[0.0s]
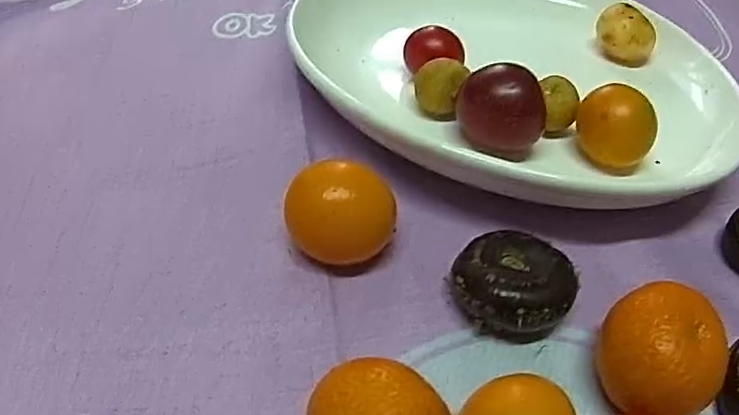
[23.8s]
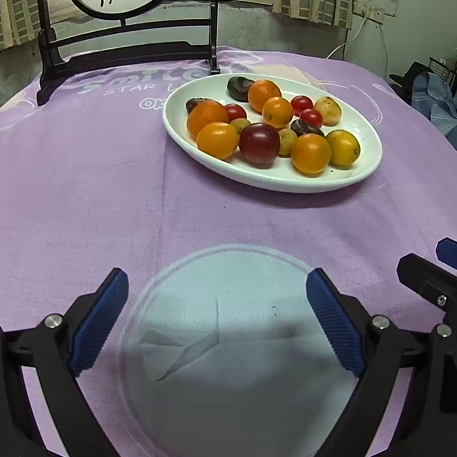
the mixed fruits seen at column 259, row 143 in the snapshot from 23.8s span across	37 millimetres
